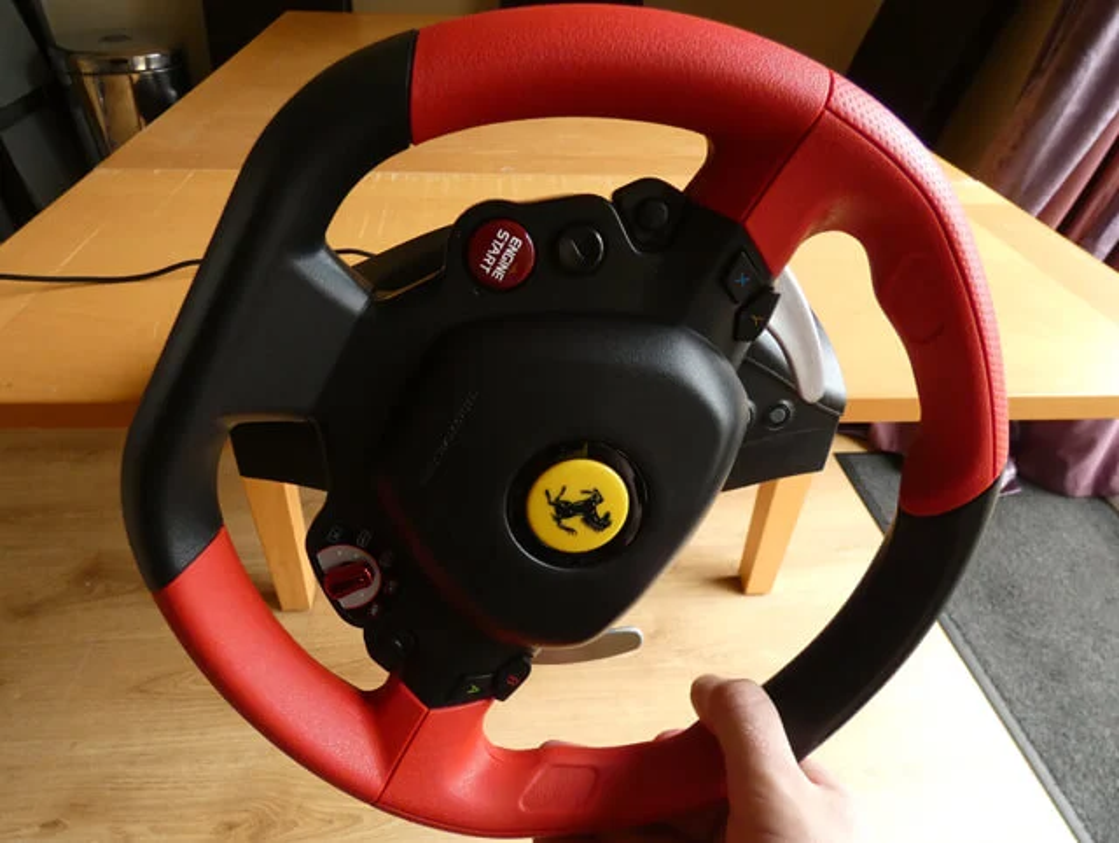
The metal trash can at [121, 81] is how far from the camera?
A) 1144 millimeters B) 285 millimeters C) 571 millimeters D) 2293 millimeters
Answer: D
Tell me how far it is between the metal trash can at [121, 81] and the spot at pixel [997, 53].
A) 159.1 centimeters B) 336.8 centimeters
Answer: A
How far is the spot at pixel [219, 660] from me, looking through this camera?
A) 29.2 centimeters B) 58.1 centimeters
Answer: B
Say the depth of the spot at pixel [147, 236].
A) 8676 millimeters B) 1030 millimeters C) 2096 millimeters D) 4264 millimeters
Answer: B
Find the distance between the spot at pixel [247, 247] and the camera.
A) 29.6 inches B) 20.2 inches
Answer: B
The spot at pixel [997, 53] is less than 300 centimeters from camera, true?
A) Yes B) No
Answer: A
